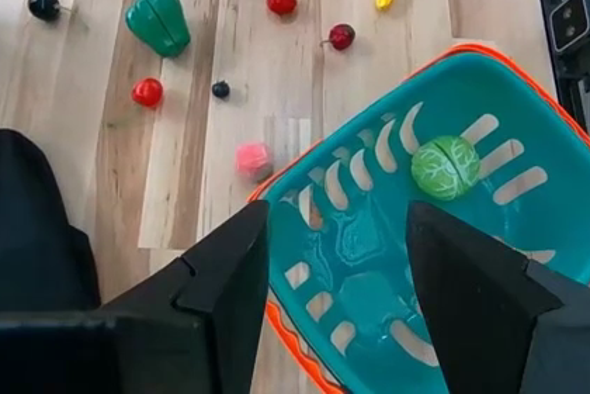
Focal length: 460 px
Q: With the gripper at the image centre, which of its sides is less likely to bump the pale green leafy ball, right or left?
A: Left.
Q: If a robot that mixes up left and right were told to grab the one on the left in this view, which of the pale green leafy ball or the green toy pepper at column 156, row 23 would it grab?
A: The pale green leafy ball.
